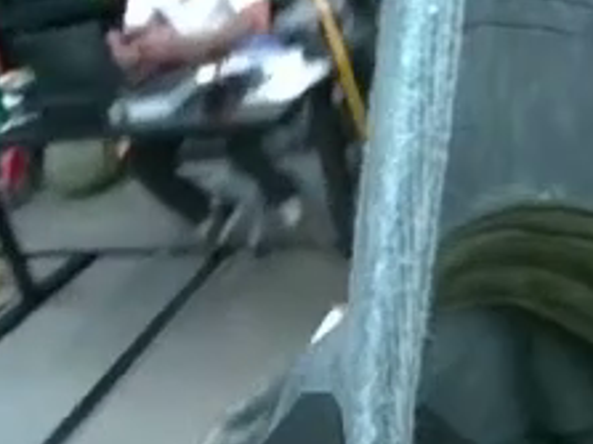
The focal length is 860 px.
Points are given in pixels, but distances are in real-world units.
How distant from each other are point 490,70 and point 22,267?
342.0cm

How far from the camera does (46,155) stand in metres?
4.645

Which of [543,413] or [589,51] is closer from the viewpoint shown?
[543,413]

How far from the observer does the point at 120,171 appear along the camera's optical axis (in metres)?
4.549

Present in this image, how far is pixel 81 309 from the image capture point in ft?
10.879

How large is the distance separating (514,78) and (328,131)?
2.246 meters

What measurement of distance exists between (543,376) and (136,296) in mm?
3253

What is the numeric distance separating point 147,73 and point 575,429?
2.580m

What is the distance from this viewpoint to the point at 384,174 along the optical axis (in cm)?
8.9

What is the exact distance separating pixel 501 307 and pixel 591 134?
0.046 metres

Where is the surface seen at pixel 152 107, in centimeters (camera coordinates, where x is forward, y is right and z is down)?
(232.9, -38.7, -30.3)

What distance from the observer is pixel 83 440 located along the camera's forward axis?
249.1cm

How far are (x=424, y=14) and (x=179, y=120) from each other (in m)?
2.151

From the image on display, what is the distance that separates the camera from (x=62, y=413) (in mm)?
2658

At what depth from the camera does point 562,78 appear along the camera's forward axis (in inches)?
6.96

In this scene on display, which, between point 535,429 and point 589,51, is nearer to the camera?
point 535,429

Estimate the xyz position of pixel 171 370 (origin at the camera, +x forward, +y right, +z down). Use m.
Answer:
(2.758, -0.407, 0.484)

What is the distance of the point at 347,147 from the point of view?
8.061 feet

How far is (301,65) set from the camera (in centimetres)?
240.6

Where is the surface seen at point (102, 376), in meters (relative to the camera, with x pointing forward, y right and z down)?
(2.817, -0.647, 0.514)
